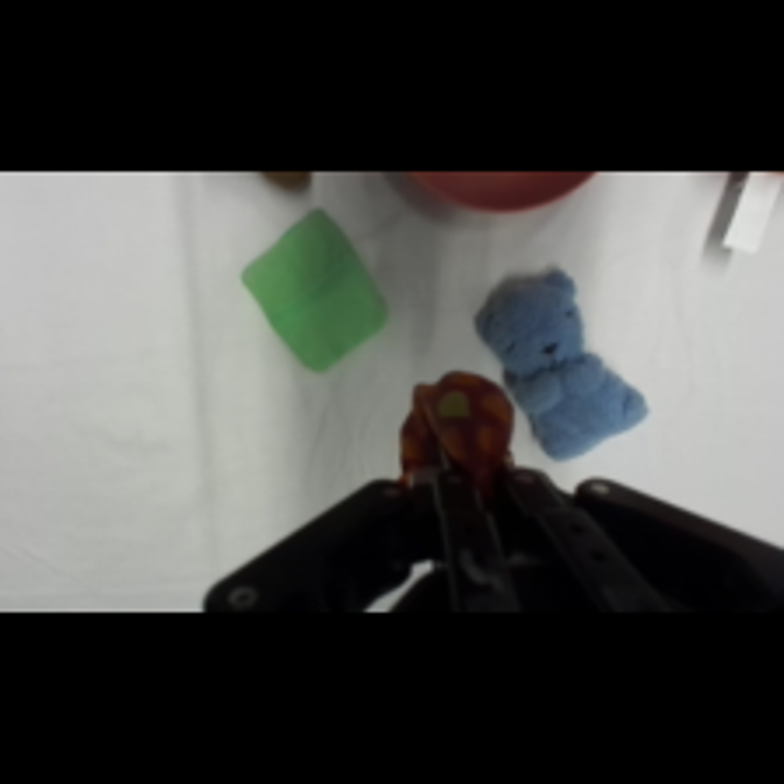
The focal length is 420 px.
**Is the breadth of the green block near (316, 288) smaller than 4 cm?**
no

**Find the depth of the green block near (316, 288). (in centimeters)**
29.6

